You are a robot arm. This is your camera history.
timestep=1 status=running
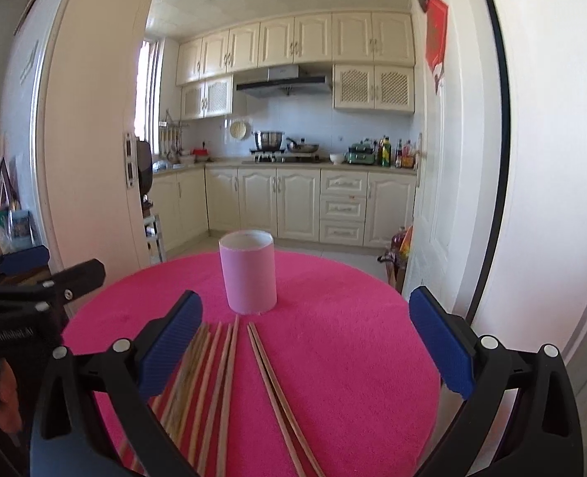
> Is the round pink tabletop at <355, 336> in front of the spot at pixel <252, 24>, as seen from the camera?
Yep
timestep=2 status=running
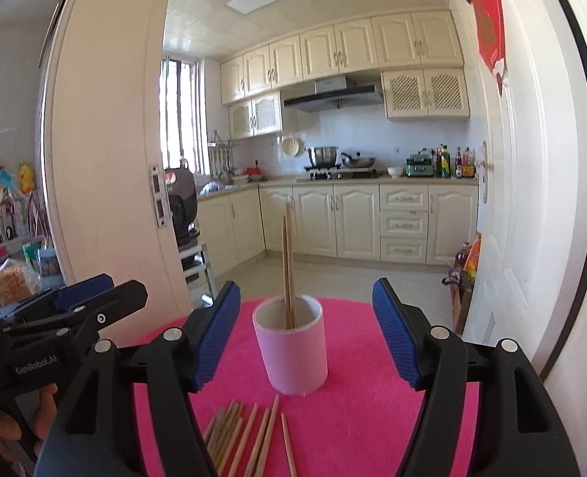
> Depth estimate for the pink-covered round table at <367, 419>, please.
About 0.23m.
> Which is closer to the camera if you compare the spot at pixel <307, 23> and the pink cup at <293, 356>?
The pink cup at <293, 356> sits closer.
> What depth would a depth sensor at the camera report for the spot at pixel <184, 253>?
The depth is 1.03m.
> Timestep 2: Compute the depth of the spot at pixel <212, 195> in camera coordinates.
Somewhere near 2.10m.
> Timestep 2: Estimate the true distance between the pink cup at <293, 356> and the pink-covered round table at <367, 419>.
Around 0.12m.
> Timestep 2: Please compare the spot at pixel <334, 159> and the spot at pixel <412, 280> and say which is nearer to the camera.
The spot at pixel <412, 280> is closer.
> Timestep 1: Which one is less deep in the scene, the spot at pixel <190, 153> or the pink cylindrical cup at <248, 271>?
It's the pink cylindrical cup at <248, 271>.
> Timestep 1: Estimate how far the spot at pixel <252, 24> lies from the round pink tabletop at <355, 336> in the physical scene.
Best guess: 2.94m.
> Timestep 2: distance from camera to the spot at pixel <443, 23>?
Depth: 1.32m.
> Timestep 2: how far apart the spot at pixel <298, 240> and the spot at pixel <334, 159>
Around 0.89m.
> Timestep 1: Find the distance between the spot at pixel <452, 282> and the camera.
It's roughly 0.50m from the lens.
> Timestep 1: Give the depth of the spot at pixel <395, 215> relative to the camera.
Its depth is about 2.10m.
